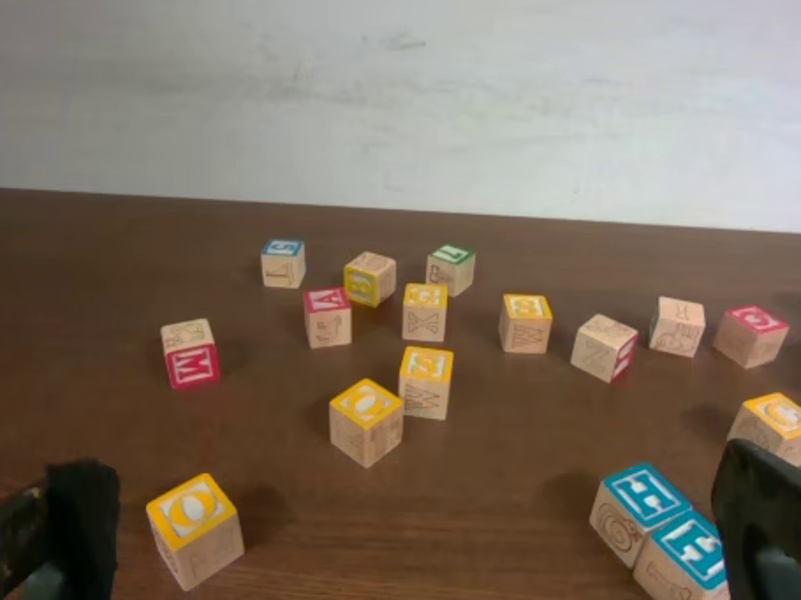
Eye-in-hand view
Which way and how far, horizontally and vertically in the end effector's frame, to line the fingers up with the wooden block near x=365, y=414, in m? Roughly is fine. left 0.02, then down 0.13
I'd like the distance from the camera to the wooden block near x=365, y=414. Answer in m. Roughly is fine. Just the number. 0.31
